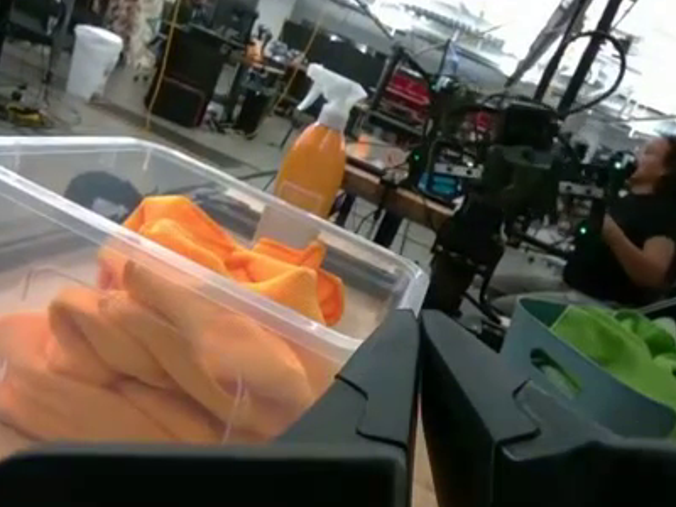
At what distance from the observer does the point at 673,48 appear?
443.8 centimetres

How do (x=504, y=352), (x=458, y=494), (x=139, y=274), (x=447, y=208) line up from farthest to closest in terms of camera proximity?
(x=447, y=208) > (x=504, y=352) > (x=139, y=274) > (x=458, y=494)

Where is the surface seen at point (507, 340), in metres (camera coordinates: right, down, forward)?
(0.170, 0.087, 0.539)

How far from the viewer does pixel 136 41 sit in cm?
526.2

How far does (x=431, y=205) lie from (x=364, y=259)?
1452 millimetres

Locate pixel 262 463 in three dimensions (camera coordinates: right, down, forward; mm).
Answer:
(-5, 14, 36)

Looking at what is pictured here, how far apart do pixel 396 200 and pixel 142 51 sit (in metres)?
4.404

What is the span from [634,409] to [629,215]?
1820 millimetres

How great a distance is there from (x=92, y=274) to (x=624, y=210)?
213.8 centimetres

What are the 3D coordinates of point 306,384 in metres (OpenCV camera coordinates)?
(-0.013, 0.059, 0.248)

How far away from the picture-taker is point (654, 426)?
42.5 centimetres

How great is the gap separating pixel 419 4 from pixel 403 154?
3.453 meters

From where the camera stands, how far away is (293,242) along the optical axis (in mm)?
425

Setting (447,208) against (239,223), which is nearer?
(239,223)

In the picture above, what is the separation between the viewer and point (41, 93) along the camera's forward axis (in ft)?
14.931

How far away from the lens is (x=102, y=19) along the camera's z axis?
520.3 cm

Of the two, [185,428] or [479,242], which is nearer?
[185,428]

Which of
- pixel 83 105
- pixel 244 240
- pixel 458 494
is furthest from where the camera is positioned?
pixel 83 105

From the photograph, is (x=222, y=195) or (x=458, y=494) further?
(x=222, y=195)

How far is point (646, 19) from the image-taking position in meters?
4.441

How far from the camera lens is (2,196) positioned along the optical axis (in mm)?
276

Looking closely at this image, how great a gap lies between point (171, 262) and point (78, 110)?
4.929 metres

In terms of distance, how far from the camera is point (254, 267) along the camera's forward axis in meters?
0.370
